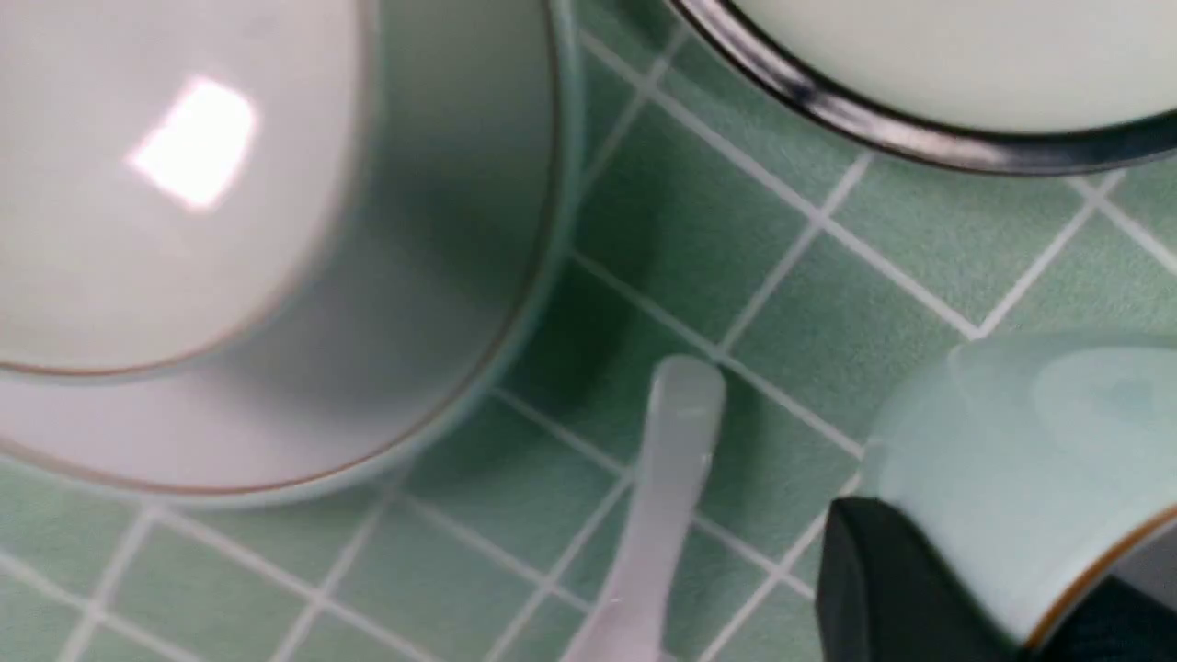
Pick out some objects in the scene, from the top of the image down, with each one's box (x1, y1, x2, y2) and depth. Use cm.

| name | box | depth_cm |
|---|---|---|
| white plate with dark rim | [0, 0, 583, 506] | 14.2 |
| white plate with dark rim | [669, 0, 1177, 176] | 16.3 |
| white plastic spoon | [562, 356, 725, 662] | 20.3 |

